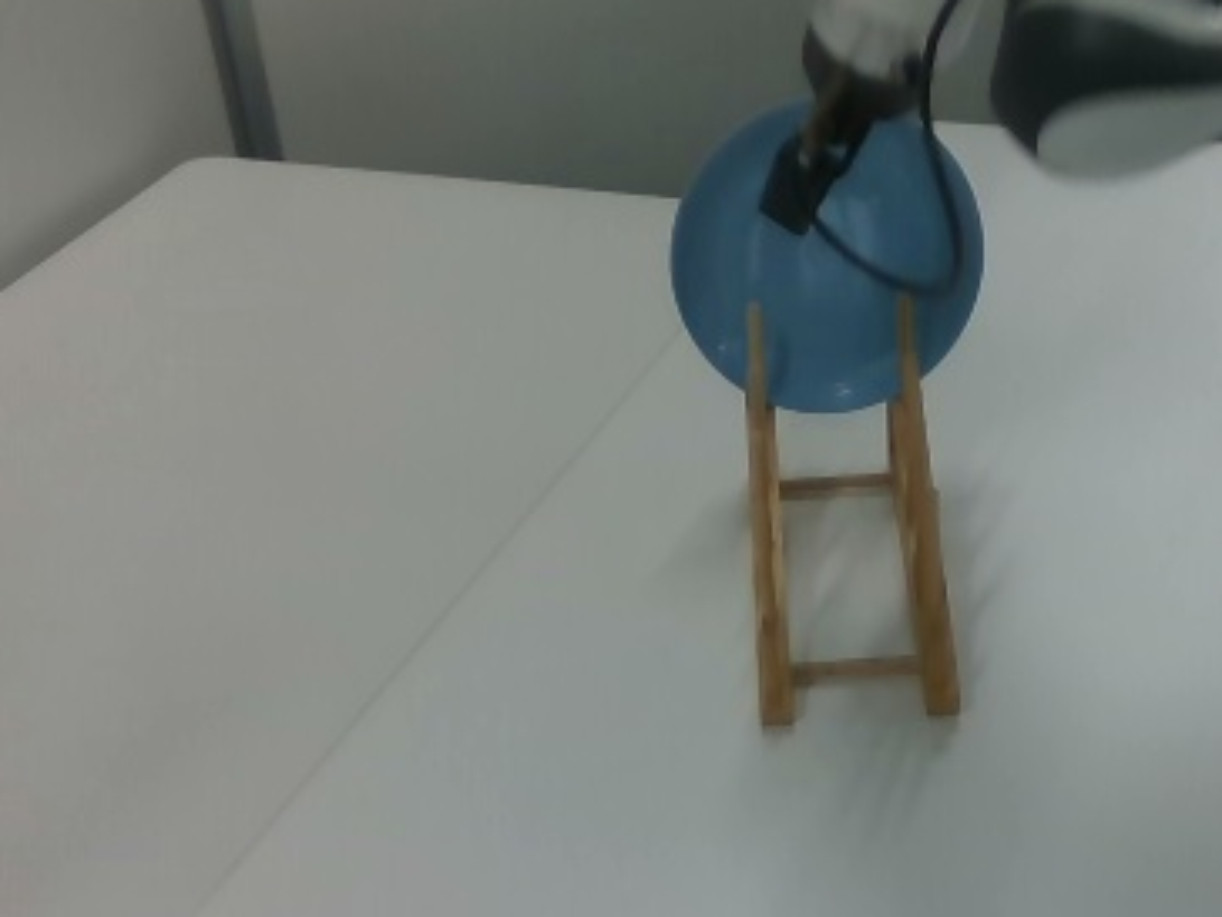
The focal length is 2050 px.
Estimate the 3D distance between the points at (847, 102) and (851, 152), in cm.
5.3
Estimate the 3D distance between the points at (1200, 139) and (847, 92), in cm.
21.8
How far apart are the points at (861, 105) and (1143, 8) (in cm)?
21.6
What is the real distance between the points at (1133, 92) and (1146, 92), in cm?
0.6
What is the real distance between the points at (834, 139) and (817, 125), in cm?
1.1
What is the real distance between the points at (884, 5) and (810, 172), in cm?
13.1
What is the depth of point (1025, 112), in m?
0.914
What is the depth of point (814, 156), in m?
1.091
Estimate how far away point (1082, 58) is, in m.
0.883
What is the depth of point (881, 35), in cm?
99.5
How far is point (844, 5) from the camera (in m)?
0.990
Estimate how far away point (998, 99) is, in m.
0.928
